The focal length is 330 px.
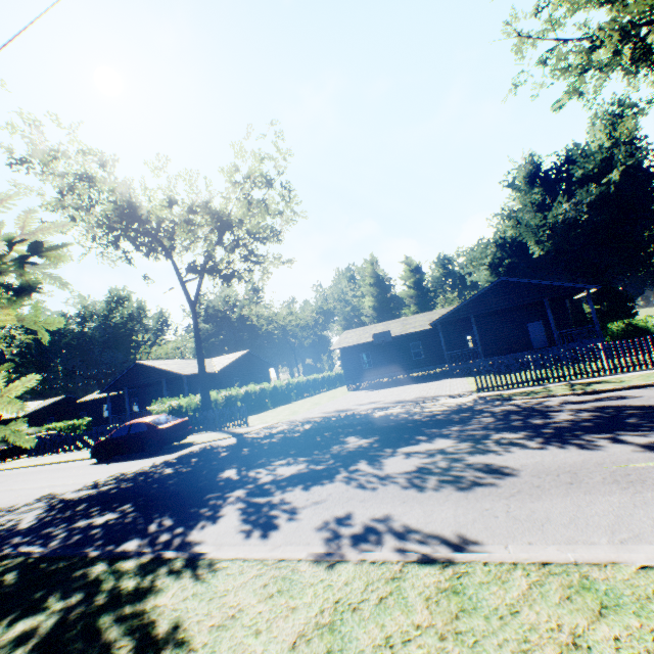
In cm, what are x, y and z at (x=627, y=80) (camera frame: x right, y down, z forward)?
(1539, -1262, 1672)

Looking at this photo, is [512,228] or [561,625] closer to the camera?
[561,625]

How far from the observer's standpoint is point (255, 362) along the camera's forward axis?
41.3 metres

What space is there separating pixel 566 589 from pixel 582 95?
2915cm

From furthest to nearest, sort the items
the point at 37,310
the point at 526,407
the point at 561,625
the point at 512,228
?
the point at 512,228 > the point at 526,407 > the point at 37,310 > the point at 561,625

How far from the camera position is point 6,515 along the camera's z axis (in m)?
8.73

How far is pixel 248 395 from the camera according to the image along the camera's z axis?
2928cm

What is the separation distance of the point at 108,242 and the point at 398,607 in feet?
86.1

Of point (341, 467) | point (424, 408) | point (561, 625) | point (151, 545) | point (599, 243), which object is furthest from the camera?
point (599, 243)

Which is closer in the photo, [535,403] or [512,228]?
[535,403]

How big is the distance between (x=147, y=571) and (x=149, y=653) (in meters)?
1.60

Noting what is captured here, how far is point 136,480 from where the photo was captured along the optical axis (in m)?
9.92

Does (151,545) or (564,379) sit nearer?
(151,545)

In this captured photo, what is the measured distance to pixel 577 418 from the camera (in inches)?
301

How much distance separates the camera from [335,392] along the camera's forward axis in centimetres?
3522

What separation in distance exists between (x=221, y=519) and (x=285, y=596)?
299cm

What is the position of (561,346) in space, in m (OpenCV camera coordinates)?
(16.46, 1.40, 22.95)

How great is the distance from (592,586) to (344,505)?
334cm

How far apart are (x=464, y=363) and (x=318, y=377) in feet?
75.6

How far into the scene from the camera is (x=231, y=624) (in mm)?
2869

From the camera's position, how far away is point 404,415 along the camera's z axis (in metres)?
12.5

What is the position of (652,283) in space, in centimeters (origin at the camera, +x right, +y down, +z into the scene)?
(7334, -979, 7369)

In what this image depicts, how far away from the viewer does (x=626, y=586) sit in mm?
2486
